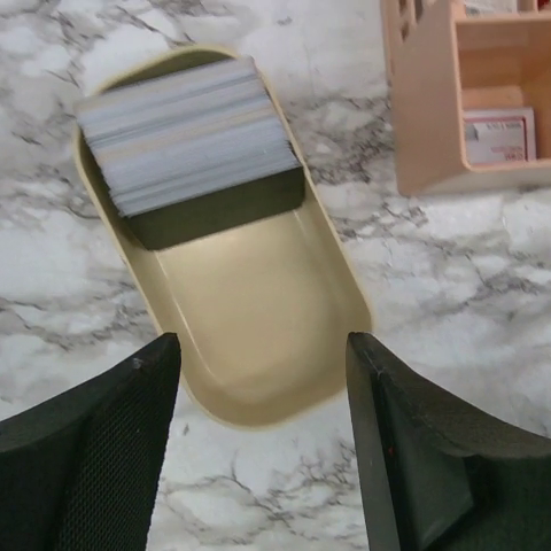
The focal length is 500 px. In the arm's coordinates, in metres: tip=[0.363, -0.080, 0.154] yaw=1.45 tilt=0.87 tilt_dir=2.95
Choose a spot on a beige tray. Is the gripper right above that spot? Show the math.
Beige tray: at (250, 287)
Spot straight below the gripper: (251, 313)
Error right in the image ≈ -0.001 m
Error up in the image ≈ 0.014 m
Image right, in the arm's axes = (cos(yaw), sin(yaw)) = (cos(1.45), sin(1.45)) = (0.121, 0.993)
Image up, in the arm's axes = (-sin(yaw), cos(yaw)) = (-0.993, 0.121)
Move = error right × image right + error up × image up = -0.001 × (0.121, 0.993) + 0.014 × (-0.993, 0.121) = (-0.014, 0.001) m
Target = tip + move = (0.363, -0.080) + (-0.014, 0.001) = (0.349, -0.079) m
Distance to move = √((-0.014)² + 0.001²) = 0.014 m
Lined up (within 0.02 m)? 0.014 < 0.02, so yes
